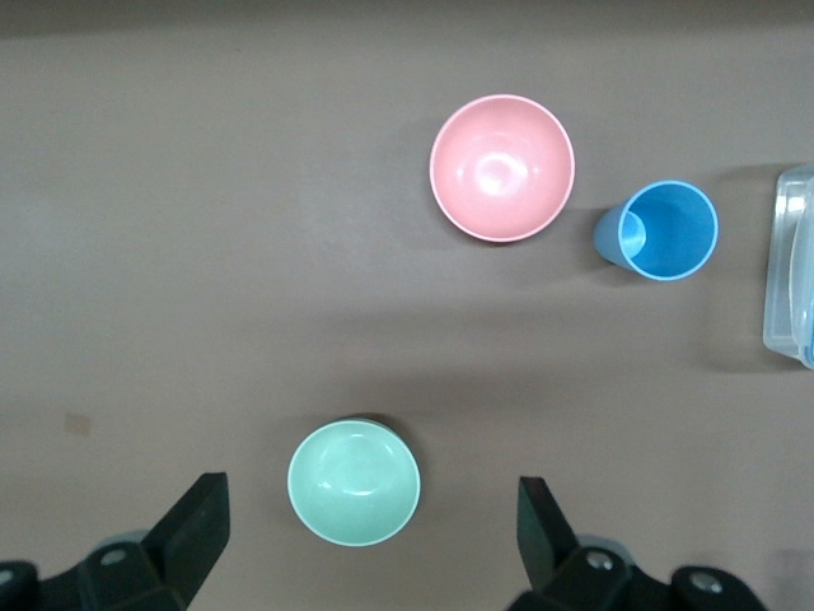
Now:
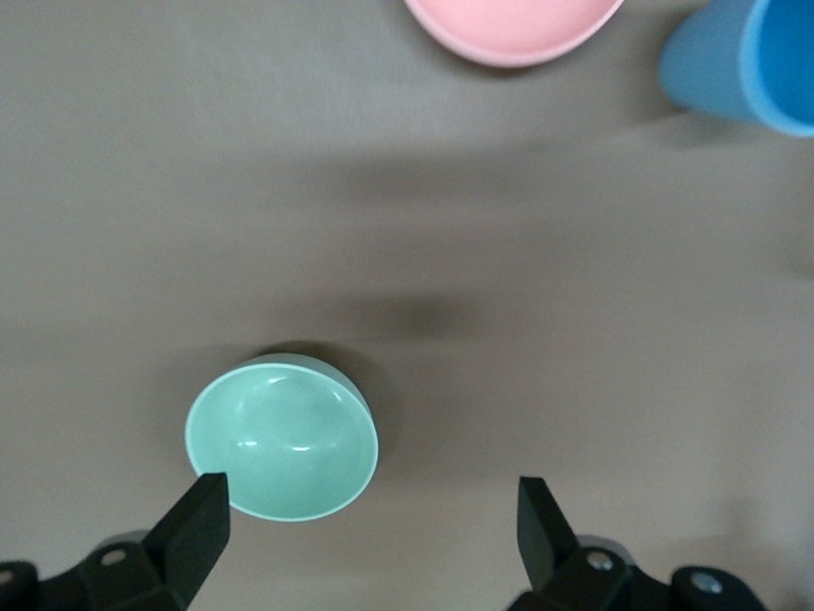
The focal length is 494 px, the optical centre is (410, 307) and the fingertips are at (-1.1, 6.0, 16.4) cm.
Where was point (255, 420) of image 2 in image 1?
[332, 467]
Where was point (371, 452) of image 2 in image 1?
[414, 493]
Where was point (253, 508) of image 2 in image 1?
[326, 535]
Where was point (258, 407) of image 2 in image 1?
[335, 458]
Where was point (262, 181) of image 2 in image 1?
[349, 306]
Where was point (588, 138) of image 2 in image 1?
[554, 280]
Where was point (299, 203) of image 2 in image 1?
[370, 320]
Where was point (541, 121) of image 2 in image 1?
[523, 271]
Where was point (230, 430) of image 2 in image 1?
[314, 475]
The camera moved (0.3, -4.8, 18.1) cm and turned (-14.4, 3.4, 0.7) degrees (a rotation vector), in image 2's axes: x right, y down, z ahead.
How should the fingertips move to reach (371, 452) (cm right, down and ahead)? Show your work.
Match in image 1: (414, 493)
Lens distortion: small
Without the rotation = (414, 493) rotated by (14.4, -3.4, -0.7) degrees = (387, 361)
Disparity in y = 361 − 452 = -91 px
Pixels from centre = 361 − 307 = 54 px
Depth = (focal length × move down − pixels from centre × move ahead) ÷ disparity = (494 × (-4.8) − 54 × 18.1) ÷ (-91) = (-2371.2 − 977.4) ÷ (-91) = -3348.6 ÷ (-91) = 36.8 cm
Right of the camera = (x − centre x) × depth ÷ focal length = (371 − 410) × 36.8 ÷ 494 = -2.9 cm
Down from the camera = (y − centre y) × depth ÷ focal length = (452 − 307) × 36.8 ÷ 494 = 10.8 cm
Offset = (right, down, depth) − fingertips = (-2.9, 10.8, 36.8) − (-1.1, 6.0, 16.4) = (-1.8, 4.8, 20.4) cm
Would the fingertips close on that exact spot? no
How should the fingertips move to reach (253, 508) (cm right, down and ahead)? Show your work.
Match in image 1: (326, 535)
Lens distortion: small
Without the rotation = (326, 535) rotated by (14.4, -3.4, -0.7) degrees = (305, 400)
Disparity in y = 400 − 508 = -108 px
Pixels from centre = 400 − 307 = 93 px
Depth = (focal length × move down − pixels from centre × move ahead) ÷ disparity = (494 × (-4.8) − 93 × 18.1) ÷ (-108) = (-2371.2 − 1683.3) ÷ (-108) = -4054.5 ÷ (-108) = 37.5 cm
Right of the camera ≈ -12.0 cm
Down from the camera ≈ 15.4 cm
Offset = (right, down, depth) − fingertips = (-12.0, 15.4, 37.5) − (-1.1, 6.0, 16.4) = (-10.9, 9.4, 21.1) cm
Would the fingertips close on that exact spot? no
